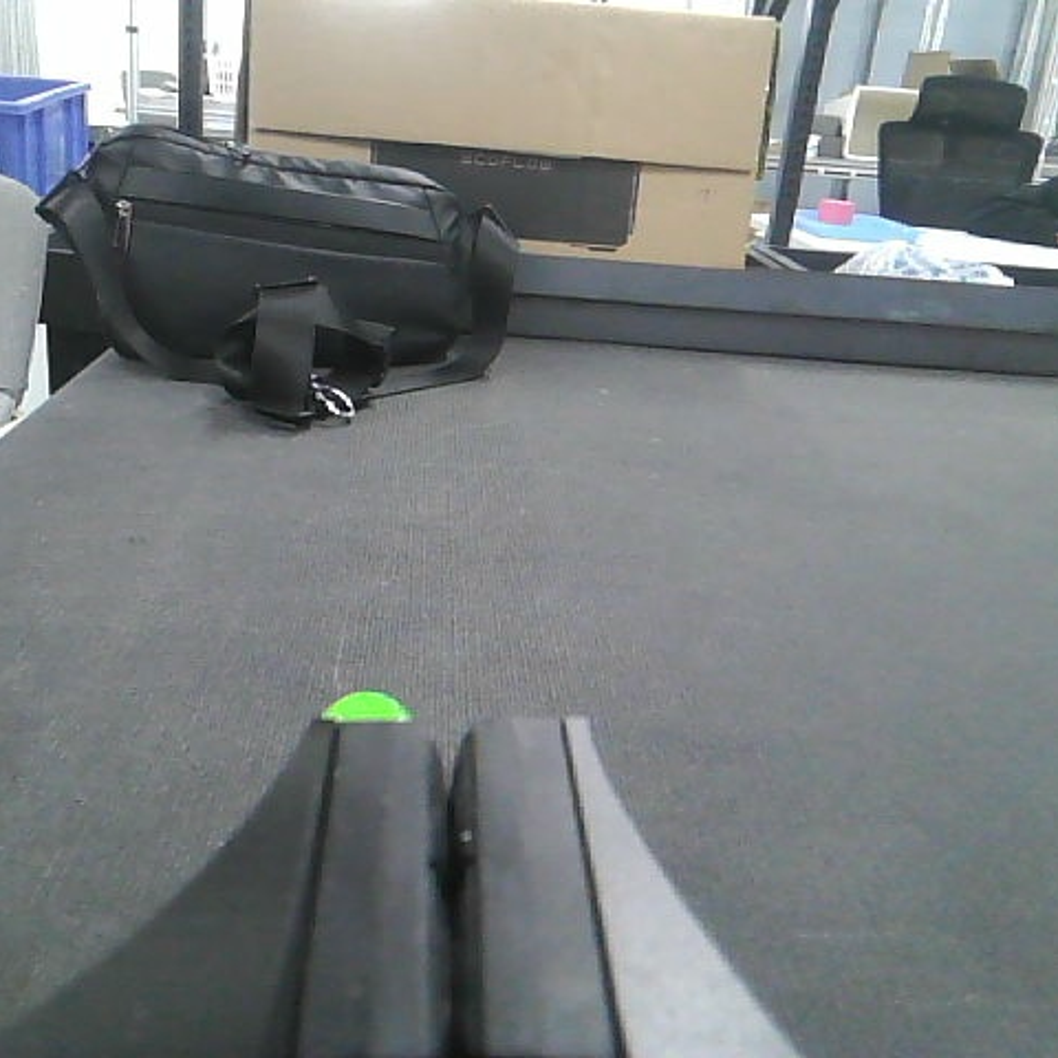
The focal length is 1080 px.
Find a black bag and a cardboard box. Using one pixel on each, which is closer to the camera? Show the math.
Black bag: at (333, 265), depth ≈ 83.5 cm
Cardboard box: at (602, 122), depth ≈ 95.4 cm
Comparison: 83.5 < 95.4
Closer: black bag
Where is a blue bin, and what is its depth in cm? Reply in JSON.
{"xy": [16, 126], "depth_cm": 149.3}
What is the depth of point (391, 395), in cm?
79.7
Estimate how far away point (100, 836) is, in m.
0.339
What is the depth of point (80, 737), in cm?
38.7
